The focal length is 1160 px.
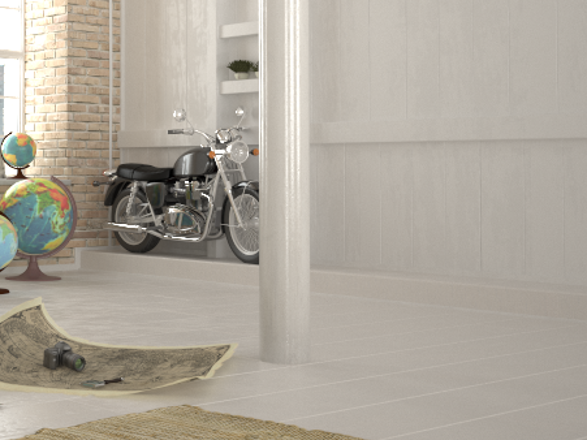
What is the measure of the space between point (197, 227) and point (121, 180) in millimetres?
1063

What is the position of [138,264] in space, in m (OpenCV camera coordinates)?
(-1.34, 0.41, 10.34)

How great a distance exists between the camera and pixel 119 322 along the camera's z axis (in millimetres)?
7057

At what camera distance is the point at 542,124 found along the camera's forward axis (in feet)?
27.9

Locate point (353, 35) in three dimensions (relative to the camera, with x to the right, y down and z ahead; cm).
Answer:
(47, -146, 953)

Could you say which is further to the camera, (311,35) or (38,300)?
(311,35)

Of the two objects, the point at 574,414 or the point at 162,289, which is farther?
the point at 162,289

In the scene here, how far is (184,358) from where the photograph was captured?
18.4ft

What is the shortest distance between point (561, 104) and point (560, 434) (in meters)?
4.41

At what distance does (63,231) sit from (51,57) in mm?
2061

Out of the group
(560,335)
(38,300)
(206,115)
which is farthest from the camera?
(206,115)

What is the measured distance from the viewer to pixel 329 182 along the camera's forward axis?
9718 millimetres

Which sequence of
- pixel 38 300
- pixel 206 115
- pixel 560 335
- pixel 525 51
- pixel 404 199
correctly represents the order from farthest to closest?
pixel 206 115, pixel 404 199, pixel 525 51, pixel 560 335, pixel 38 300

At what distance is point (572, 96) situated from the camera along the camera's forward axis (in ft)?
27.7

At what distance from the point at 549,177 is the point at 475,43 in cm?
110

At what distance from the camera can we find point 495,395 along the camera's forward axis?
16.9 feet

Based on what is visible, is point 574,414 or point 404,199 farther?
point 404,199

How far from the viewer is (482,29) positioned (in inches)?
348

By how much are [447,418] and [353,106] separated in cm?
519

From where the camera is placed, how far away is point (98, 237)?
11.0 meters

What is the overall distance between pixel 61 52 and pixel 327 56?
2.61 metres

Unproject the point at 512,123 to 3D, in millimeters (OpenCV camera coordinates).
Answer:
(1471, -686, 8646)

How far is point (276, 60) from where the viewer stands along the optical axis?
18.6 ft
